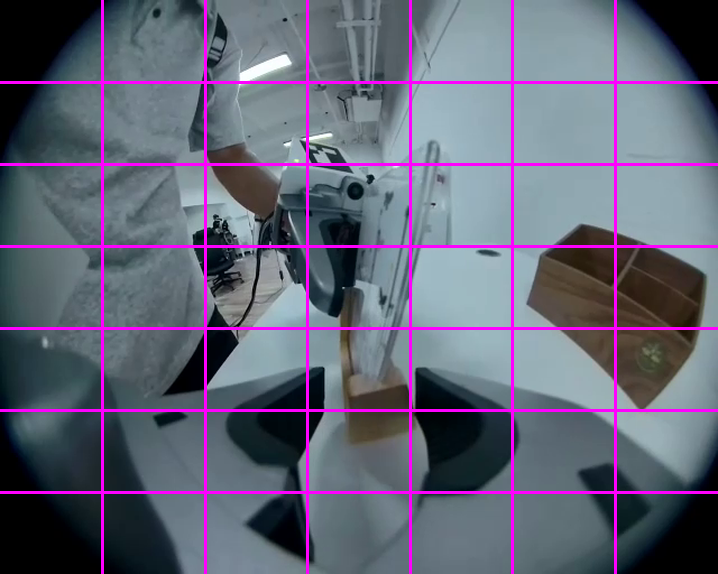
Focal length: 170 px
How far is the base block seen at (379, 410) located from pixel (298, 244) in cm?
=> 10.4
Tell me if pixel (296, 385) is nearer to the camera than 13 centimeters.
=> yes
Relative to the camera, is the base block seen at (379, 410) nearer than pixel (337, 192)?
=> yes
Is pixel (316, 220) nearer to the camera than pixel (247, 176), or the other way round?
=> pixel (316, 220)
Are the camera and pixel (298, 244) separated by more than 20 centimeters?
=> no
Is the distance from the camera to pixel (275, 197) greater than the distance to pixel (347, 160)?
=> yes
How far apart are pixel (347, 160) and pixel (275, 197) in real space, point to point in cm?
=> 13.7
